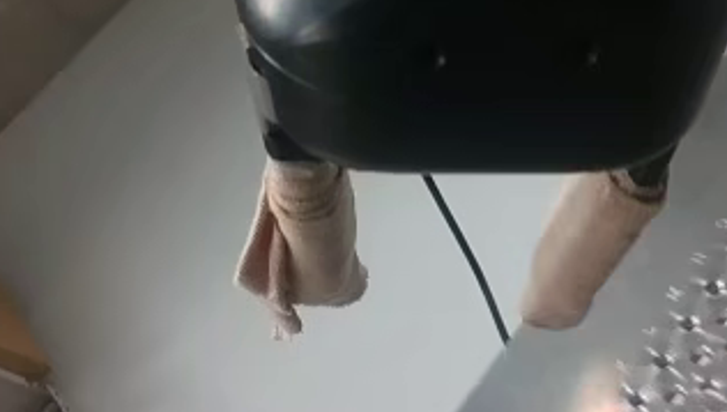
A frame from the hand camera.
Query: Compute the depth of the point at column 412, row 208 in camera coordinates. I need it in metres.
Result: Approx. 1.303 metres.
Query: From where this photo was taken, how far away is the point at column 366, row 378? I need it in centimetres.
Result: Approx. 115.4 centimetres.
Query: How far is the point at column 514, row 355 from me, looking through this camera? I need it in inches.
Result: Approx. 12.4 inches.
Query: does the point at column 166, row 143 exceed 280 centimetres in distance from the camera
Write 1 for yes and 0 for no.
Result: 0
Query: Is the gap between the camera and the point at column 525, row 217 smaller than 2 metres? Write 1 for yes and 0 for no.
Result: 1
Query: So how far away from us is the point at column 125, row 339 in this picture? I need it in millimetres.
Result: Approx. 1439 millimetres.
